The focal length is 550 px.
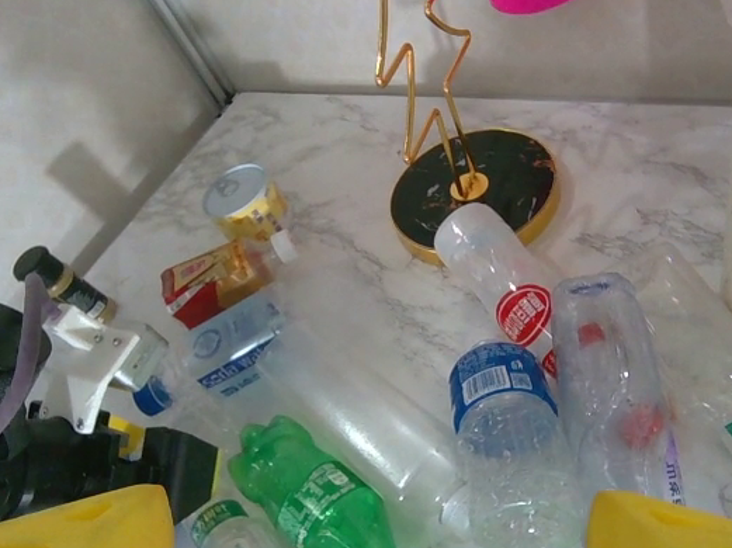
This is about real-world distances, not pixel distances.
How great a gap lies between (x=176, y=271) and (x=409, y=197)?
23.3 centimetres

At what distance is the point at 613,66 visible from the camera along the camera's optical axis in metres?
0.532

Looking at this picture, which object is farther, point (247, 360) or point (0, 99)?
point (0, 99)

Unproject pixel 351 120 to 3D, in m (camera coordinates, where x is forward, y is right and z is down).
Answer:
(0.680, -0.017, -0.186)

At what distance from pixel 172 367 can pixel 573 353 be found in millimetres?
384

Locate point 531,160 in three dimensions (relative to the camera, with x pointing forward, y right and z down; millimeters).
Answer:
(496, 148, -101)

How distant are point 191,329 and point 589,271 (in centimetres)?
33.7

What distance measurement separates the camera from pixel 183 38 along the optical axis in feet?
2.644

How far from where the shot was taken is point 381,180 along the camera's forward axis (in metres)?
0.591

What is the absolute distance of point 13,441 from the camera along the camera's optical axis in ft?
0.883

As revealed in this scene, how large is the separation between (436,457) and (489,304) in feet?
0.378

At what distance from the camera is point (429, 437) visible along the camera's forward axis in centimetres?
39.4

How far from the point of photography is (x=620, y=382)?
0.289 meters

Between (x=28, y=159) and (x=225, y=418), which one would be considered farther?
(x=28, y=159)

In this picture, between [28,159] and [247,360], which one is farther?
[28,159]

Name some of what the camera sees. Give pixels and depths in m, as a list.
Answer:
- blue-labelled bottle [510,426]: 0.314 m
- green bottle [321,510]: 0.328 m

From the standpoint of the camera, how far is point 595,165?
0.494m

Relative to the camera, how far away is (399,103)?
26.23 inches
